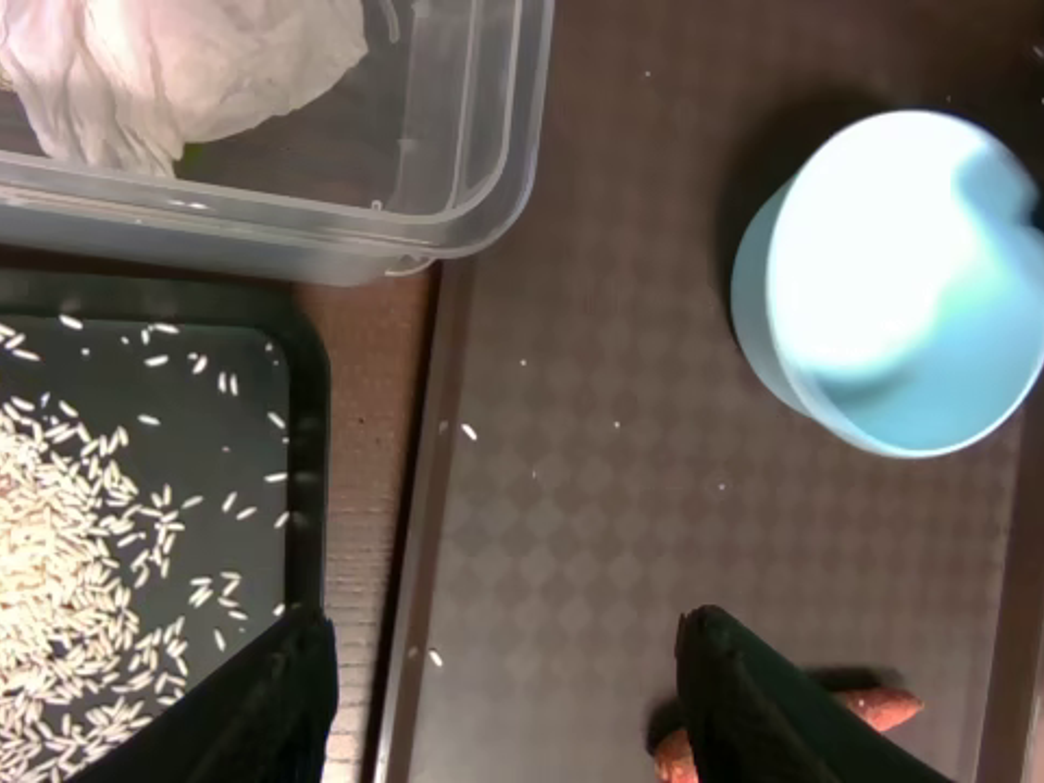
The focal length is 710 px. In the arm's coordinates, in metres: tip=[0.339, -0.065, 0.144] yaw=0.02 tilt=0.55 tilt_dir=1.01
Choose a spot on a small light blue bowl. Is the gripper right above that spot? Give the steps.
Small light blue bowl: at (899, 283)
Where the gripper would land: (357, 487)
Offset right in the picture ≈ 0.208 m
Offset up in the picture ≈ 0.077 m
Picture right, in the arm's axes = (cos(yaw), sin(yaw)) = (cos(0.02), sin(0.02)) = (1.000, 0.020)
Picture up, in the arm's axes = (-sin(yaw), cos(yaw)) = (-0.020, 1.000)
Move = offset right × picture right + offset up × picture up = 0.208 × (1.000, 0.020) + 0.077 × (-0.020, 1.000) = (0.206, 0.081) m
New position = tip + move = (0.339, -0.065) + (0.206, 0.081) = (0.545, 0.016) m
Length of the move = √(0.206² + 0.081²) = 0.221 m
Lined up (within 0.02 m)? 0.221 ≥ 0.02, so no
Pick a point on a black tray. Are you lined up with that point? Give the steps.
Black tray: at (307, 436)
Where the gripper would land: (357, 487)
Offset right in the picture ≈ -0.016 m
Offset up in the picture ≈ 0.017 m
Picture right, in the arm's axes = (cos(yaw), sin(yaw)) = (cos(0.02), sin(0.02)) = (1.000, 0.020)
Picture up, in the arm's axes = (-sin(yaw), cos(yaw)) = (-0.020, 1.000)
Move = offset right × picture right + offset up × picture up = -0.016 × (1.000, 0.020) + 0.017 × (-0.020, 1.000) = (-0.016, 0.017) m
New position = tip + move = (0.339, -0.065) + (-0.016, 0.017) = (0.323, -0.048) m
Length of the move = √((-0.016)² + 0.017²) = 0.023 m
Lined up (within 0.02 m)? 0.023 ≥ 0.02, so no
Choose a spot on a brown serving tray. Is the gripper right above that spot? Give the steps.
Brown serving tray: at (675, 479)
Where the gripper would land: (357, 487)
Offset right in the picture ≈ 0.121 m
Offset up in the picture ≈ -0.001 m
Picture right, in the arm's axes = (cos(yaw), sin(yaw)) = (cos(0.02), sin(0.02)) = (1.000, 0.020)
Picture up, in the arm's axes = (-sin(yaw), cos(yaw)) = (-0.020, 1.000)
Move = offset right × picture right + offset up × picture up = 0.121 × (1.000, 0.020) + (-0.001) × (-0.020, 1.000) = (0.121, 0.001) m
New position = tip + move = (0.339, -0.065) + (0.121, 0.001) = (0.460, -0.064) m
Length of the move = √(0.121² + 0.001²) = 0.121 m
Lined up (within 0.02 m)? 0.121 ≥ 0.02, so no
